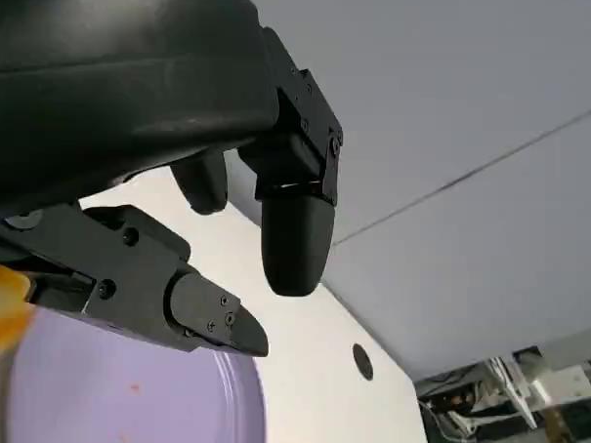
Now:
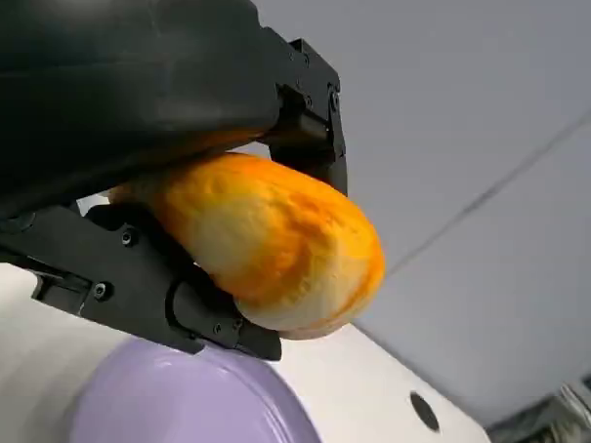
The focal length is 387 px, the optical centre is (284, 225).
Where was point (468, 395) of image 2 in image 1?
[405, 352]
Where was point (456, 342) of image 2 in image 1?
[405, 306]
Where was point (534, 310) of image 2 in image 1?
[482, 289]
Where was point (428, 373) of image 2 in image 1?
[374, 328]
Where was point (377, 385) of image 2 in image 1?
[325, 334]
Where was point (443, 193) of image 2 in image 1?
[424, 167]
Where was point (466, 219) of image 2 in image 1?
[440, 195]
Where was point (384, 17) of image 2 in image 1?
out of view
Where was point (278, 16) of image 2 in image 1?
out of view
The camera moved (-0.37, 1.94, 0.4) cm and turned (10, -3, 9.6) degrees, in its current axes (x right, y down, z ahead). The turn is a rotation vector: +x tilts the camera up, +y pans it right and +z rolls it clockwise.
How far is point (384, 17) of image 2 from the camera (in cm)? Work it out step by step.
Match in image 1: out of view, so can't triangulate
Depth by eye ≈ 39.8 cm
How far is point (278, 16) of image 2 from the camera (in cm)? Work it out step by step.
Match in image 1: out of view, so can't triangulate
Depth by eye ≈ 41.0 cm
